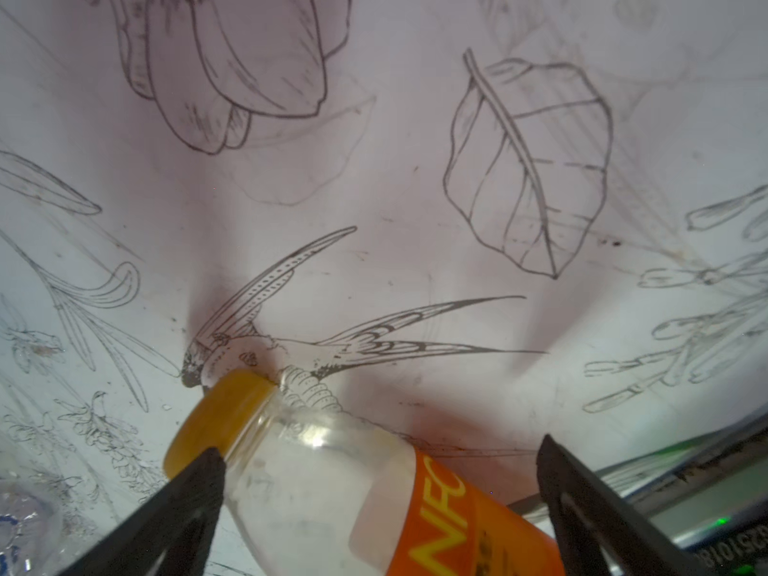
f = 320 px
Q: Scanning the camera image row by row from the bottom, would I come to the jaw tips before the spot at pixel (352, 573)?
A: no
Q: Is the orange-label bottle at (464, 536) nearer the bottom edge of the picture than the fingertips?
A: yes
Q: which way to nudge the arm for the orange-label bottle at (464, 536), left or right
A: right
